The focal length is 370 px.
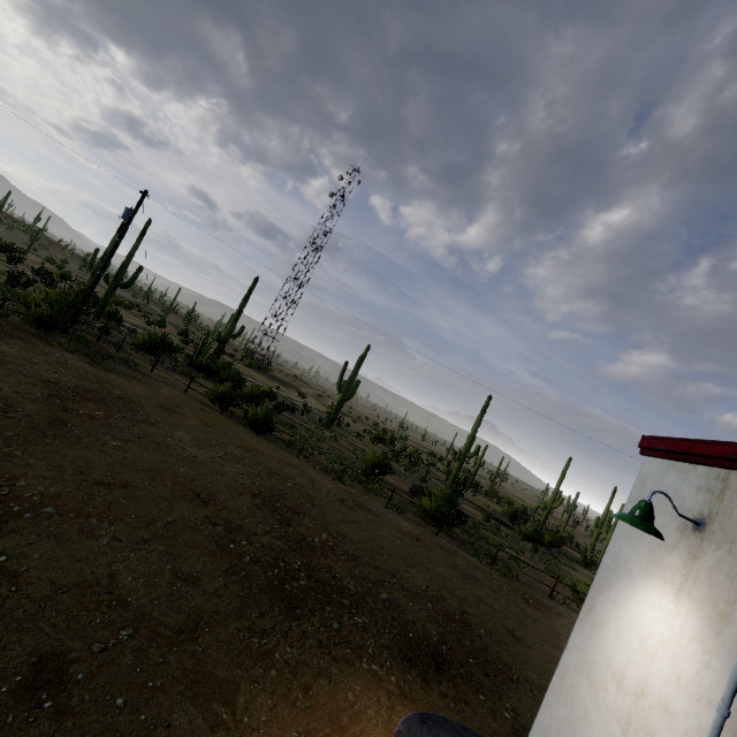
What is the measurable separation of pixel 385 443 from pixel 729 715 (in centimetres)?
5196

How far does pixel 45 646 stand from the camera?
394 cm

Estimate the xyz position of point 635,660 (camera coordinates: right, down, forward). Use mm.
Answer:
(2601, 2848, 3596)

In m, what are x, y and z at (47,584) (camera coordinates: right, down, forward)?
(-4.06, 2.73, 4.66)

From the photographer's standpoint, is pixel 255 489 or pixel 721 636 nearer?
pixel 721 636

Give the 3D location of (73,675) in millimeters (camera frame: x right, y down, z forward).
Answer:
(-3040, 3159, 3793)

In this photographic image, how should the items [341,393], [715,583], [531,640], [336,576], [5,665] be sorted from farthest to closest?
[341,393] → [531,640] → [336,576] → [5,665] → [715,583]

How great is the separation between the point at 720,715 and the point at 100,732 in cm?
515

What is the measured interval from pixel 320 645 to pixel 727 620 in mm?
5304

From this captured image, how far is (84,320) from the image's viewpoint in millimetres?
25562

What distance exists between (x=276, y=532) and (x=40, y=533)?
462cm

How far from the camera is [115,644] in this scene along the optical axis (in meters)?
4.32

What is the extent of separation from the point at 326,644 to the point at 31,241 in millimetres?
97157

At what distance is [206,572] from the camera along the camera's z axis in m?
6.27

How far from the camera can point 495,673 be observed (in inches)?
300

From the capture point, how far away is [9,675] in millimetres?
3543

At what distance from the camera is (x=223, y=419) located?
1897 cm

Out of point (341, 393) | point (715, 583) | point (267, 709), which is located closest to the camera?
point (715, 583)

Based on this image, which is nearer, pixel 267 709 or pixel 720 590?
pixel 720 590

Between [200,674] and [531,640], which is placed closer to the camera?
[200,674]

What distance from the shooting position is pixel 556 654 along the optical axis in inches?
389

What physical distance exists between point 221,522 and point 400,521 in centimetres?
972

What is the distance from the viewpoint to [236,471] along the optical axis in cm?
1177
